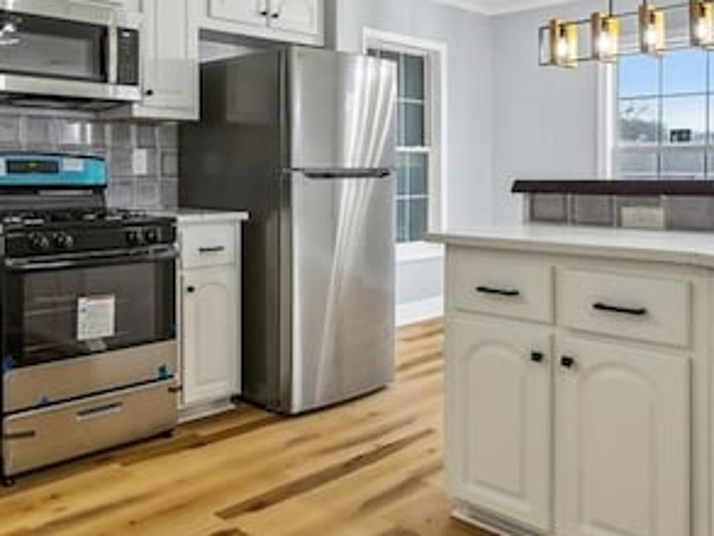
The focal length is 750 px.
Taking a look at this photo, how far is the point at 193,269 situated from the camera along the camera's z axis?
335cm

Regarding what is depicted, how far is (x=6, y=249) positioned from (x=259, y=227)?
1.30 meters

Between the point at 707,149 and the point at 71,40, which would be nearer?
the point at 71,40

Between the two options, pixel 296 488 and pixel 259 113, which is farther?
pixel 259 113

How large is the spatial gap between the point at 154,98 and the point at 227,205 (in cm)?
65

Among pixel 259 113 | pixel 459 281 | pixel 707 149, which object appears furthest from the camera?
pixel 707 149

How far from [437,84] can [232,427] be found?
134 inches

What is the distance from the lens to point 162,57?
3378 mm

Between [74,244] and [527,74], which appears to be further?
[527,74]

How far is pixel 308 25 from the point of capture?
4144mm

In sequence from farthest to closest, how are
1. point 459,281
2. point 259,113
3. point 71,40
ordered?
1. point 259,113
2. point 71,40
3. point 459,281

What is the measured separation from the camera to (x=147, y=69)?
3.31 meters

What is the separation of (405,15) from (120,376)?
11.8 feet

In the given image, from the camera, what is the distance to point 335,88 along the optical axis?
359 centimetres

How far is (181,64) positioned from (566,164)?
3.59 m

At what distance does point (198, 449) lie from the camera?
10.2 feet

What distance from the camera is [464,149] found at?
20.0 ft

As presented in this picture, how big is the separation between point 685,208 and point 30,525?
231 centimetres

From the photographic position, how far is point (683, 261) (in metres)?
2.00

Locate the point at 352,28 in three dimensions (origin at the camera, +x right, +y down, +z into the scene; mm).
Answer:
(-41, -1646, 5038)

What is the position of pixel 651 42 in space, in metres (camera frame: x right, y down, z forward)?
(1.34, -1.06, 3.65)

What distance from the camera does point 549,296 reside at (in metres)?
2.26

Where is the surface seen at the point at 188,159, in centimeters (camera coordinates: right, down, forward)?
(-90, -58, 387)
